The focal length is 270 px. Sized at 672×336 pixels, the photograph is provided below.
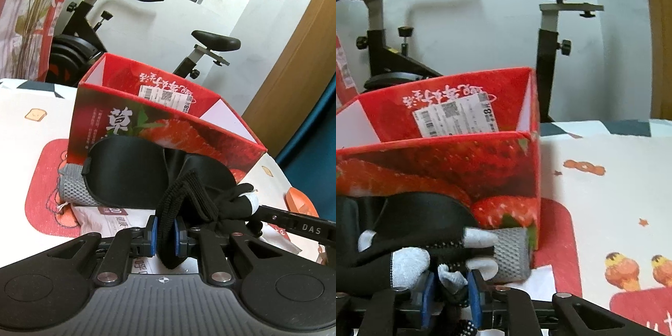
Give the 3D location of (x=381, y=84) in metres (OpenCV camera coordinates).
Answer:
(-0.430, -0.320, 0.919)

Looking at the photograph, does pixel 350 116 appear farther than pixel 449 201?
Yes

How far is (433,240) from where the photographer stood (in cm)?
13.9

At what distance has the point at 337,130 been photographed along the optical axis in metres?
0.377

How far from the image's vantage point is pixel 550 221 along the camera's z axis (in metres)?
0.305

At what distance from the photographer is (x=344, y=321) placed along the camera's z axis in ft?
0.206

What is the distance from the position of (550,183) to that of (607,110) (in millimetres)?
947

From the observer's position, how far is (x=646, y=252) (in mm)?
249

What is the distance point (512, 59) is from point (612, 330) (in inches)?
46.47

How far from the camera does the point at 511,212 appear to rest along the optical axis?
9.62 inches

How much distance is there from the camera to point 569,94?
1194 mm

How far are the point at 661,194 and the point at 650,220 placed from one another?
0.055 m

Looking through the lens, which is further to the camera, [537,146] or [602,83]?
[602,83]

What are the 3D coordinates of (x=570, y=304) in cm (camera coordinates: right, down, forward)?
(2.4, 4.4, 8.3)

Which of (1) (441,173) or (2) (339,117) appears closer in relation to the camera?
(1) (441,173)

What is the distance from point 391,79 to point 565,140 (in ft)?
2.382

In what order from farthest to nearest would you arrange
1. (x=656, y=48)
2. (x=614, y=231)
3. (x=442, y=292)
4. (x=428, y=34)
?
1. (x=428, y=34)
2. (x=656, y=48)
3. (x=614, y=231)
4. (x=442, y=292)

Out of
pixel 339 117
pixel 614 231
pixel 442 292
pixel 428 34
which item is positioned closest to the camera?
pixel 442 292

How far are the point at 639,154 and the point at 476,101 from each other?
0.870 ft

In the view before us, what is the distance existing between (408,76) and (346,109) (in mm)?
563

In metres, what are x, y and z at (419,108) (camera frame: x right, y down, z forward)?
(-0.135, -0.101, 0.439)

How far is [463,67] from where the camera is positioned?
1.165 metres

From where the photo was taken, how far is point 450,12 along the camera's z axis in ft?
3.416
